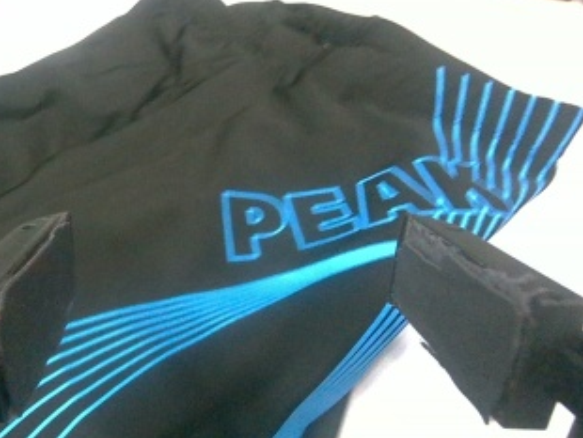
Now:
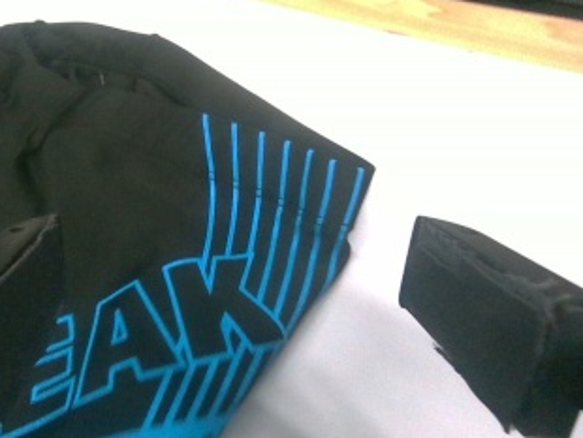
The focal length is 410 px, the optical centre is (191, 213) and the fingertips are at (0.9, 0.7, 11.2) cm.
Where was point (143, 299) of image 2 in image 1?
[400, 178]
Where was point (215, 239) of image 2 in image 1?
[448, 151]
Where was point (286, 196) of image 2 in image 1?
[504, 130]
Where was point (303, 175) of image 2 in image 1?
[524, 114]
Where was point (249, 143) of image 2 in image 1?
[475, 90]
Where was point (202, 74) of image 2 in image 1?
[420, 47]
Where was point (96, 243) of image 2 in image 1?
[348, 146]
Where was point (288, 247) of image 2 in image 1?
[501, 165]
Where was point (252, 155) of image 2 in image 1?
[477, 99]
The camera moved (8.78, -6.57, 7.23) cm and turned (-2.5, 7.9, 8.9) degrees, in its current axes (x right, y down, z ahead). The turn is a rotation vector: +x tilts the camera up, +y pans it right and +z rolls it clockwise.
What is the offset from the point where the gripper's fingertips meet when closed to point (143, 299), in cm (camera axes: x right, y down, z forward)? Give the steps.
In image 1: (400, 178)
Lens distortion: small
Without the rotation = (400, 178) rotated by (2.5, -7.9, -8.9) degrees = (326, 136)
Shift in x = 326 - 143 = 183 px
Pixels from centre = 326 - 191 = 135 px
Depth = (focal length * move right - pixels from centre * move ahead) / shift = (410 * 8.78 - 135 * 7.23) / 183 = (3599.8 - 976.05) / 183 = 2623.75 / 183 = 14.3 cm
Right of the camera = (x - centre x) * depth / focal length = (143 - 191) * 14.3 / 410 = -1.7 cm
Down from the camera = (y - centre y) * depth / focal length = (299 - 213) * 14.3 / 410 = 3.0 cm
From the fingertips = (right, down, depth) - fingertips = (-1.7, 3.0, 14.3) - (0.9, 0.7, 11.2) = (-2.6, 2.3, 3.1) cm
Would closing now pinch that exact spot? no
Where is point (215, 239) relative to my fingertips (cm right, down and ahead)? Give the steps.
In image 1: (448, 151)
Lens distortion: small
Without the rotation = (448, 151) rotated by (2.5, -7.9, -8.9) degrees = (364, 105)
Shift in x = 364 - 215 = 149 px
Pixels from centre = 364 - 191 = 173 px
Depth = (focal length * move right - pixels from centre * move ahead) / shift = (410 * 8.78 - 173 * 7.23) / 149 = (3599.8 - 1250.79) / 149 = 2349.01 / 149 = 15.8 cm
Right of the camera = (x - centre x) * depth / focal length = (215 - 191) * 15.8 / 410 = 0.9 cm
Down from the camera = (y - centre y) * depth / focal length = (239 - 213) * 15.8 / 410 = 1.0 cm
From the fingertips = (right, down, depth) - fingertips = (0.9, 1.0, 15.8) - (0.9, 0.7, 11.2) = (0.0, 0.3, 4.6) cm
Would closing now pinch that exact spot? no
